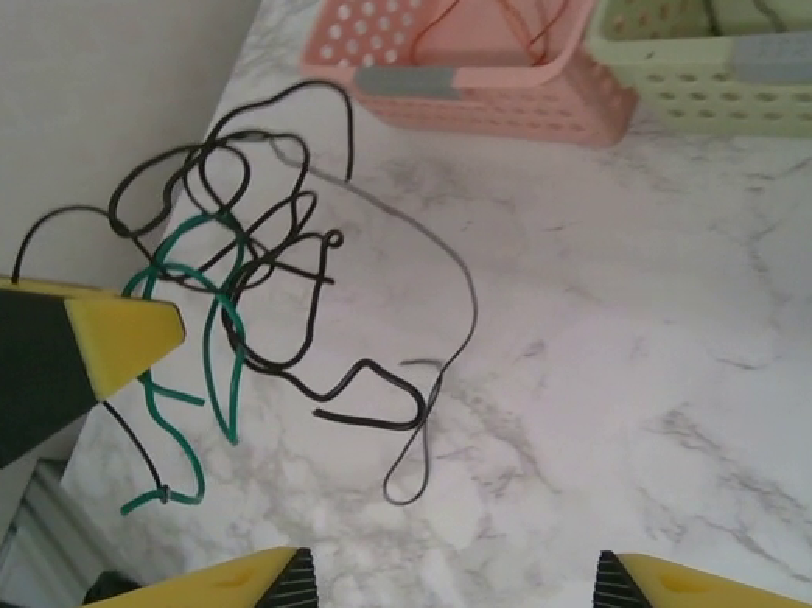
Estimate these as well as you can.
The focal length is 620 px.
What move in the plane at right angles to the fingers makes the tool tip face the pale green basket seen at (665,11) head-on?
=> right 10.2 cm, then up 8.9 cm
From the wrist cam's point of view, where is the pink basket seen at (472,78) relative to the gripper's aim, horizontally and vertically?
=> right 0.7 cm, then up 5.8 cm
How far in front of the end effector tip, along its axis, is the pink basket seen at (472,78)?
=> approximately 26.1 cm
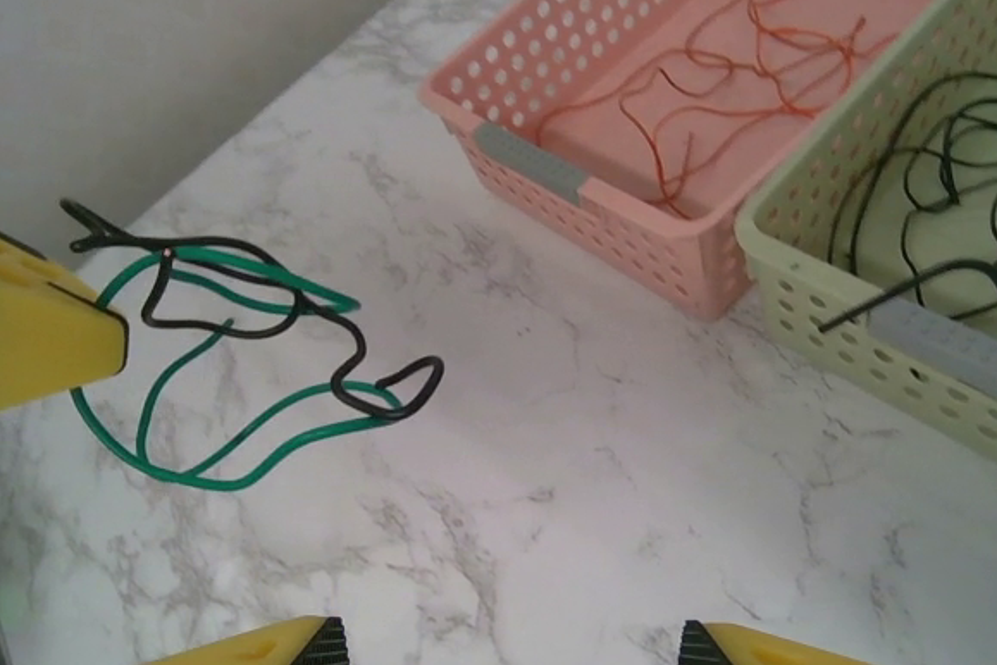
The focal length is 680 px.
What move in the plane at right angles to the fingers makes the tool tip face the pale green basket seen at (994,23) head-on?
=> right 23.3 cm, then up 9.0 cm
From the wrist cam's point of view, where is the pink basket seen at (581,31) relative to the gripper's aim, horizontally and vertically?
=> right 4.2 cm, then up 9.1 cm
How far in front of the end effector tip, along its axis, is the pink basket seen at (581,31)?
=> approximately 42.5 cm
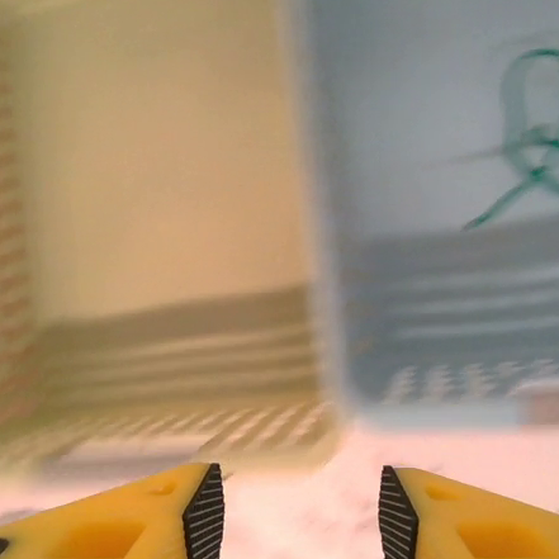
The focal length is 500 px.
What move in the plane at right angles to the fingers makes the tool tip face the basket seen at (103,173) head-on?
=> left 12.3 cm, then up 0.7 cm
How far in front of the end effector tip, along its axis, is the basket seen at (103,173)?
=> approximately 23.9 cm
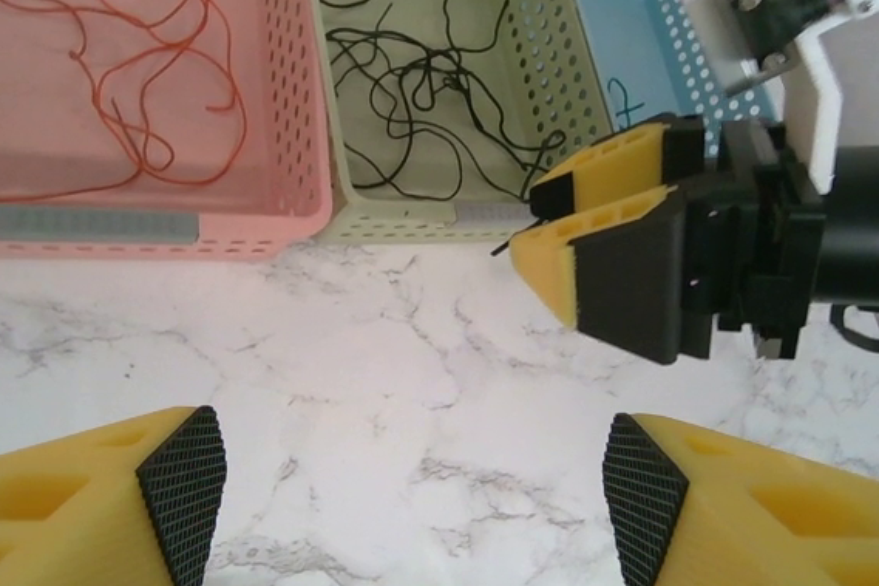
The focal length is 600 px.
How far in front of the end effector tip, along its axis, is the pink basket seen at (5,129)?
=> approximately 24.2 cm
